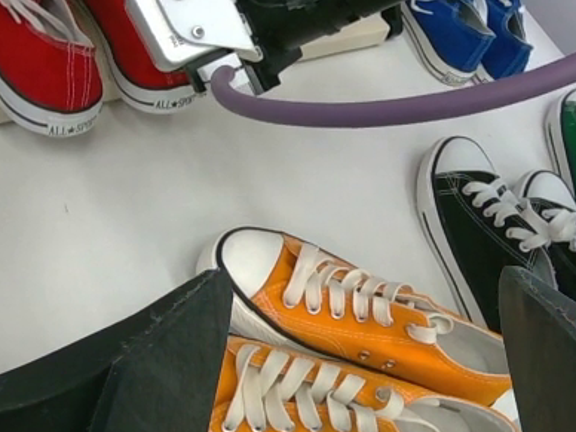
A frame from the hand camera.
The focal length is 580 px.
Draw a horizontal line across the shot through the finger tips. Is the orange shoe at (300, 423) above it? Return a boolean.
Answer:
False.
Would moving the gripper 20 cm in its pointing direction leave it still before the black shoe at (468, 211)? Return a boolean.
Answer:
True
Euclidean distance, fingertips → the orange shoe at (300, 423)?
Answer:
223 mm.
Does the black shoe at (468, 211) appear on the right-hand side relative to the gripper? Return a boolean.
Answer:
True
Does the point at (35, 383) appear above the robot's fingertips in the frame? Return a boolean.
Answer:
False.
